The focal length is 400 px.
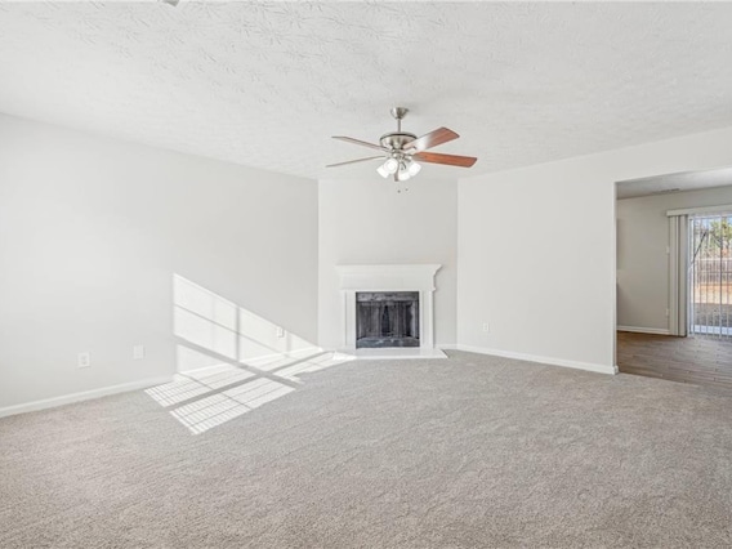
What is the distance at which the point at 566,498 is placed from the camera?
2.00 meters

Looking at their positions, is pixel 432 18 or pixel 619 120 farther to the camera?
pixel 619 120

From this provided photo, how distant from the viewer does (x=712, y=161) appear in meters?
3.67

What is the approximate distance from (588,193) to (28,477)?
17.5 feet

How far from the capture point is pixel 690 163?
380 centimetres

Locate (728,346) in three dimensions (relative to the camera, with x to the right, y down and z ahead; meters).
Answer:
(5.41, 1.06, 5.76)

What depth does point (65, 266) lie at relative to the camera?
3638 mm

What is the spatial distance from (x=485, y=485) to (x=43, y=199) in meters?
4.03

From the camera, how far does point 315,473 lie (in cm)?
232

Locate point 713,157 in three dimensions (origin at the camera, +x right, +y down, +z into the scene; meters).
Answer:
(3.29, -1.10, 3.66)

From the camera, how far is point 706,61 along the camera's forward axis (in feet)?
7.83

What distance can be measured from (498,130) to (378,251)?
2.48 meters

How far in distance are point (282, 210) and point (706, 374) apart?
5.31 metres

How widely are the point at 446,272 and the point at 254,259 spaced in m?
2.63

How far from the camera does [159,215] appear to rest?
13.8ft

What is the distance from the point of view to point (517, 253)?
513cm

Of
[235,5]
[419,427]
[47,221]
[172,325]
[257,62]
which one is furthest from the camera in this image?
[172,325]

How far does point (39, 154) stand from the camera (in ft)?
11.5

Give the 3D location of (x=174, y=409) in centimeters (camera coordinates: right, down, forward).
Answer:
(-159, 113, 345)

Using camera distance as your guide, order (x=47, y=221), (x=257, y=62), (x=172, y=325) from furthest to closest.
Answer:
(x=172, y=325), (x=47, y=221), (x=257, y=62)

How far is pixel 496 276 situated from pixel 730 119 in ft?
9.13

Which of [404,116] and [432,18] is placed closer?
[432,18]

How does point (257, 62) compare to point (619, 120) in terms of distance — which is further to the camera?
point (619, 120)
